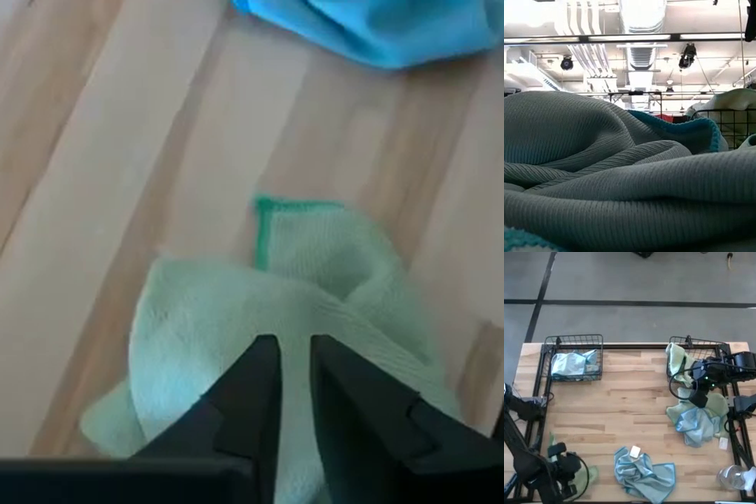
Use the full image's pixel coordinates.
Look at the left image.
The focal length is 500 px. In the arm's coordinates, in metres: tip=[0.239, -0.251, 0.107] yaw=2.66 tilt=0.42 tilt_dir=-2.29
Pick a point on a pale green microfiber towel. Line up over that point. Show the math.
Pale green microfiber towel: pixel (217, 317)
Spot straight below the gripper: (246, 328)
Offset right in the picture ~ -0.014 m
Offset up in the picture ~ 0.005 m
Picture right, in the arm's axes = (cos(yaw), sin(yaw)) = (cos(2.66), sin(2.66)) = (-0.886, 0.463)
Picture up, in the arm's axes = (-sin(yaw), cos(yaw)) = (-0.463, -0.886)
Move = offset right * picture right + offset up * picture up = -0.014 * (-0.886, 0.463) + 0.005 * (-0.463, -0.886) = (0.010, -0.011) m
Target = tip + move = (0.239, -0.251) + (0.010, -0.011) = (0.249, -0.262) m
Distance to move = sqrt(0.010**2 + (-0.011)**2) = 0.015 m
Lined up before the move (within 0.02 m)? 0.015 < 0.02, so yes
